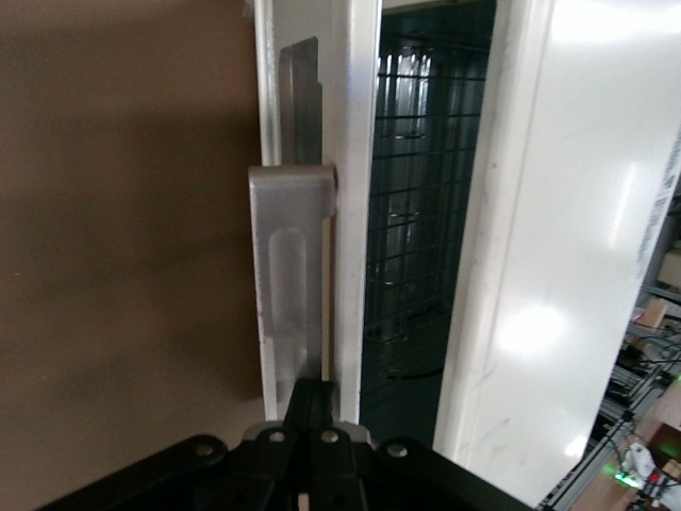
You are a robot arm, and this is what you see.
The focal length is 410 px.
**Question:** Please report the distance between the lens and the brushed-metal handle bracket at (x=289, y=289). Report lengths in cm. Return JSON.
**Answer:** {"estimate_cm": 14.3}

**Question:** How far is the spot at pixel (x=437, y=229) away from the brushed-metal handle bracket at (x=289, y=289)? Report lengths in cm. Return JSON.
**Answer:** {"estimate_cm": 28.2}

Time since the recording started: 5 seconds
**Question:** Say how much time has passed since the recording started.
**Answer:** 5 seconds have passed since the recording started.

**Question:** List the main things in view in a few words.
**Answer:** Metal handle, white door, wire rack, brown surface, black gripper

**Question:** If you stretched a string from the spot at (x=353, y=128) straight to the spot at pixel (x=291, y=268), how long would it be? Report lengths in cm. Return JSON.
**Answer:** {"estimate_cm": 5.1}

**Question:** camera to the spot at (x=353, y=128) distance pls
Report lengths in cm. Return JSON.
**Answer:** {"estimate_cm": 12.2}

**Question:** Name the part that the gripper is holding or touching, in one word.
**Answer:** Handle

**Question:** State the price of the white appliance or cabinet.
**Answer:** I can't tell its price from the photo.

